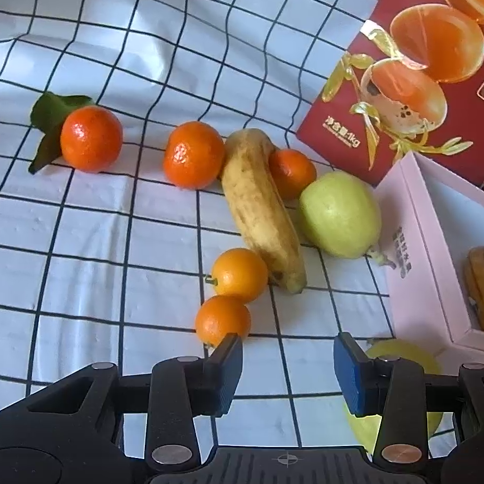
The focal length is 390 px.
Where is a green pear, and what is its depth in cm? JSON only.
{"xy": [340, 214], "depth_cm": 26.8}
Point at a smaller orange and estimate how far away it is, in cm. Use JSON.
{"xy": [292, 173], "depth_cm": 29.4}
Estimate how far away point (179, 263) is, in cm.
23.6
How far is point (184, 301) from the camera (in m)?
0.221
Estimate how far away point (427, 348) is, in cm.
24.2
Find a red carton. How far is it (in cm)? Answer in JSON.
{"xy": [483, 49], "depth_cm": 28.5}
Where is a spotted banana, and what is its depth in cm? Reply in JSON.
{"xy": [262, 211], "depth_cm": 25.0}
